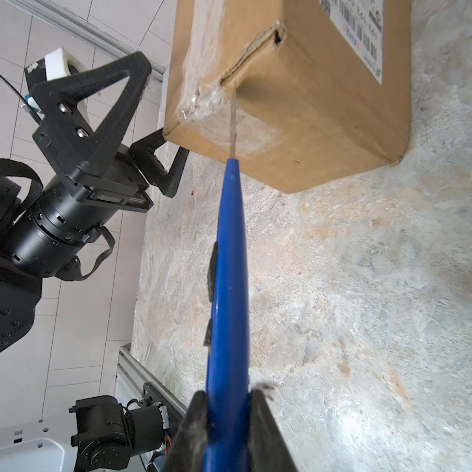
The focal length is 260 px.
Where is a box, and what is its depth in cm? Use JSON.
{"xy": [314, 61], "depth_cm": 13.6}
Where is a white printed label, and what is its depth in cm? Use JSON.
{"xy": [356, 17], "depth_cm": 16.6}
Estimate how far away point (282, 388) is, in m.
0.286
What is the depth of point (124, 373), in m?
0.676
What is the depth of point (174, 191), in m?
0.290
